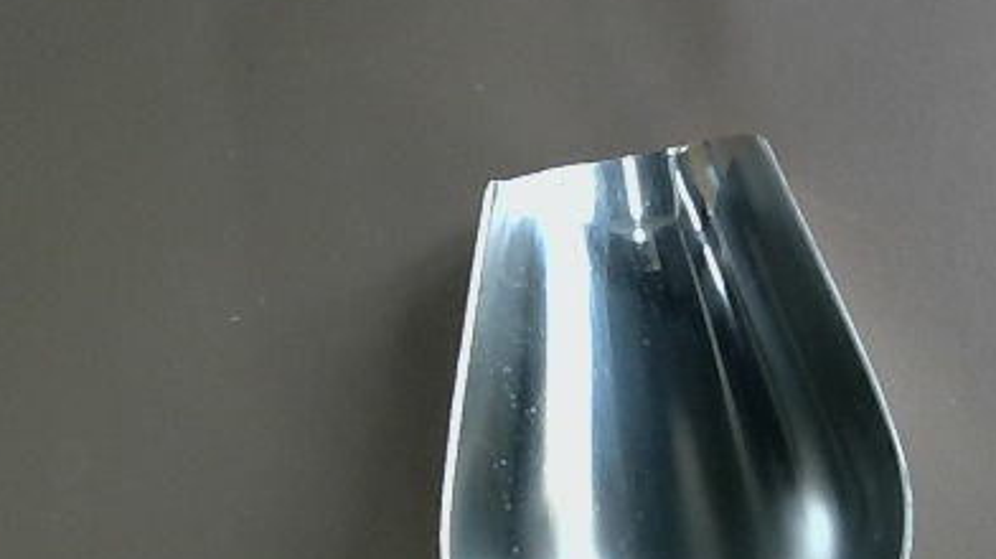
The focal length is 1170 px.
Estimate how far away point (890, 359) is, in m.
0.283
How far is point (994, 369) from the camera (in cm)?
28.0
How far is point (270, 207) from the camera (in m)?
0.315
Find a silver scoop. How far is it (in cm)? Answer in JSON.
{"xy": [677, 499], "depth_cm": 25.5}
